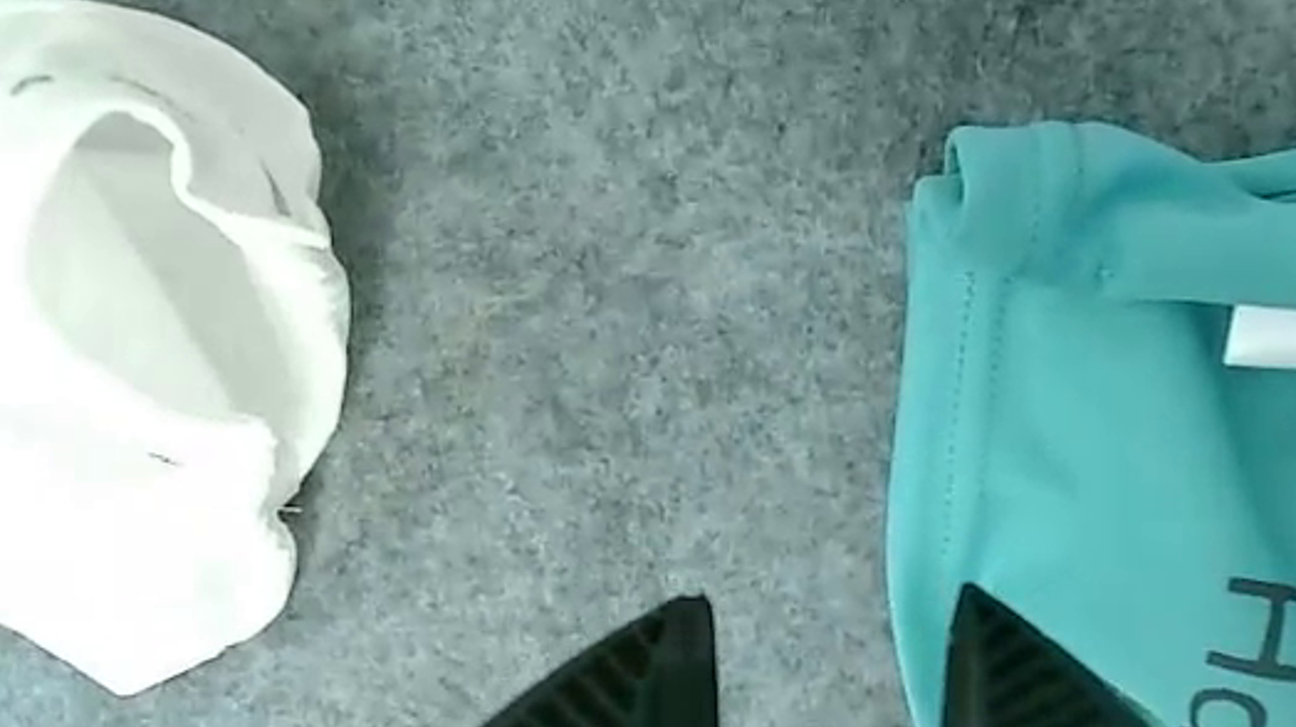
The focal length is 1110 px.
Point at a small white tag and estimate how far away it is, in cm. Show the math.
Pixel: (1274, 340)
Edges: (1272, 370), (1277, 308)
Apparent size = √((1277 − 1272)² + (370 − 308)²) = 62 px
True size ≈ 1.1 cm
Depth = focal length × true size / apparent size = 1110 × 1.1 / 62 = 19.7 cm
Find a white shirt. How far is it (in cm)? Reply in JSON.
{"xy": [132, 419], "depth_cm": 18.3}
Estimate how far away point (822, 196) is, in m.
0.204
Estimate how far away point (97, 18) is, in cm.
16.8
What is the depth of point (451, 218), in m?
0.209
